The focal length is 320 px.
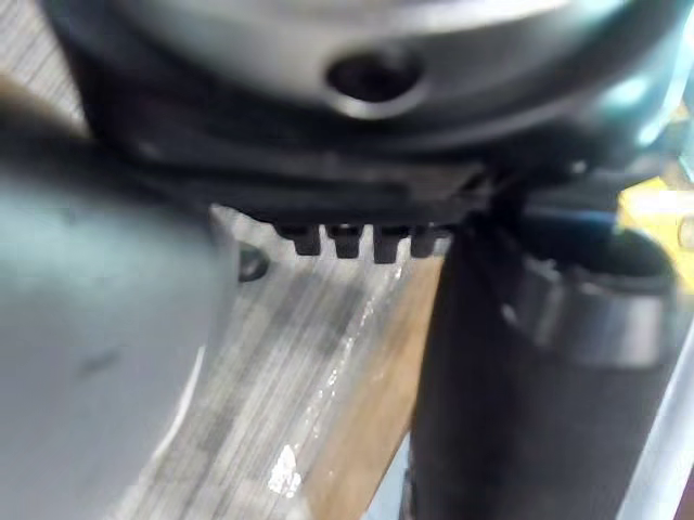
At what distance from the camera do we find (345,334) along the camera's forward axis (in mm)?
750

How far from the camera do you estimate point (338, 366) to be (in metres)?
0.759

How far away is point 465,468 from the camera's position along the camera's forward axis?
60 mm

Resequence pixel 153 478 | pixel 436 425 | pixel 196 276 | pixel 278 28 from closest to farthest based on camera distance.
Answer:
pixel 278 28 < pixel 436 425 < pixel 196 276 < pixel 153 478

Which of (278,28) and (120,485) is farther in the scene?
(120,485)

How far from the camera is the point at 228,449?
0.688 metres

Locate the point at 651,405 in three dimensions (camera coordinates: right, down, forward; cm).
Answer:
(4.3, 1.9, 4.7)

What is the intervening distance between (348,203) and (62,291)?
54 mm

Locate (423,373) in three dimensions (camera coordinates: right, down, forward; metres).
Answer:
(0.014, 0.021, 0.073)

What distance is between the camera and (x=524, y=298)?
0.157 feet

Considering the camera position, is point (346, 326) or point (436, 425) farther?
point (346, 326)

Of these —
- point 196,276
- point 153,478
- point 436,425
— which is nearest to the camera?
point 436,425

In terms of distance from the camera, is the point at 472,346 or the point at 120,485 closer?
the point at 472,346

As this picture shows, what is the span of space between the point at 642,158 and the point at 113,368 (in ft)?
0.345

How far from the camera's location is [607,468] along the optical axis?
51 mm

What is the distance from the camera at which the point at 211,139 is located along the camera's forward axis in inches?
1.94

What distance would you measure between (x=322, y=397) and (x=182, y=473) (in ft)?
1.027

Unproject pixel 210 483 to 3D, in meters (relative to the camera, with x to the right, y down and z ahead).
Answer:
(-0.319, 0.434, 0.685)

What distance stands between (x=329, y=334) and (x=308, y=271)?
155 mm

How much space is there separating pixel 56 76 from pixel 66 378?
2.210 ft

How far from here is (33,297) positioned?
0.177ft

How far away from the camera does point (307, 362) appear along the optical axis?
72.4 cm
